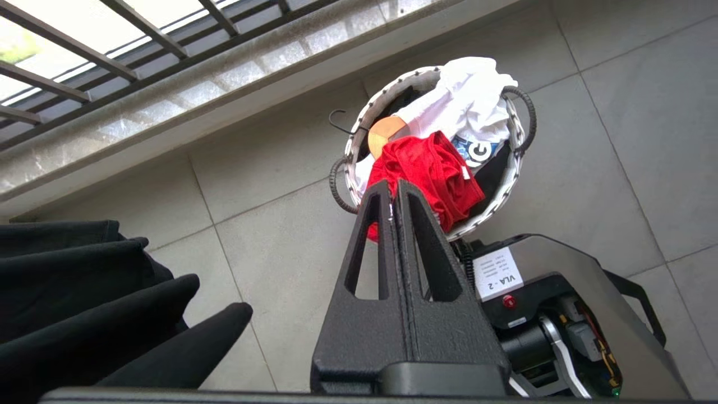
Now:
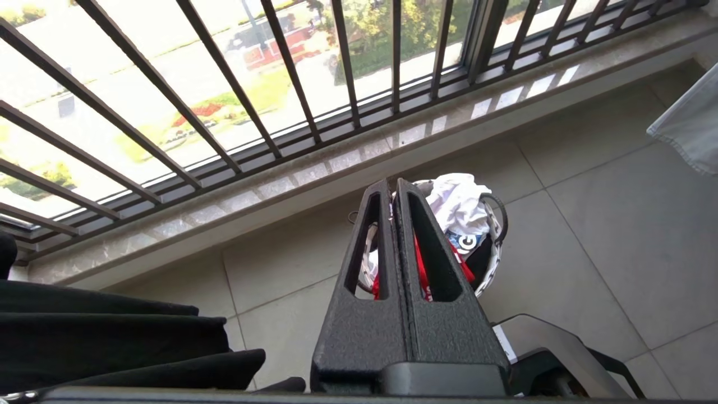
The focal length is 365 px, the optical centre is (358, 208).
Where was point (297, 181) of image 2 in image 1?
[267, 66]
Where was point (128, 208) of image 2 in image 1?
[47, 109]
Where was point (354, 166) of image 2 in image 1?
[337, 45]
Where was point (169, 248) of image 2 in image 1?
[118, 155]
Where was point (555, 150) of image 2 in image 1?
[602, 19]
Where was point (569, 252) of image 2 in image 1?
[596, 154]
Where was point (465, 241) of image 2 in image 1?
[477, 150]
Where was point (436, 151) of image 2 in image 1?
[446, 22]
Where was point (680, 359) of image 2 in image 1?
[696, 271]
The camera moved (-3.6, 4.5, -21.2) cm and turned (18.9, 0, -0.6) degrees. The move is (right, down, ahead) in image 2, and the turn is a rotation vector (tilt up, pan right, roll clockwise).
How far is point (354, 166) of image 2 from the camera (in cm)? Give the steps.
Match in image 1: (337, 45)
Lens distortion: small
Corrected for the turn = (337, 45) rotated by (-18.9, 0, 0.6) degrees = (340, 175)
Parallax in x = 340 - 354 = -14 px
Pixels from centre = 340 - 358 = -18 px
Depth = (focal length * move right - pixels from centre * move ahead) / parallax = (365 * (-3.6) - (-18) * (-21.2)) / (-14) = (-1314 - 381.6) / (-14) = -1695.6 / (-14) = 121.1 cm
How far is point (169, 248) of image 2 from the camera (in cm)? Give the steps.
Match in image 1: (118, 155)
Lens distortion: small
Corrected for the turn = (118, 155) rotated by (-18.9, 0, 0.6) degrees = (117, 274)
Parallax in x = 117 - 169 = -52 px
Pixels from centre = 117 - 358 = -241 px
Depth = (focal length * move right - pixels from centre * move ahead) / parallax = (365 * (-3.6) - (-241) * (-21.2)) / (-52) = (-1314 - 5109.2) / (-52) = -6423.2 / (-52) = 123.5 cm
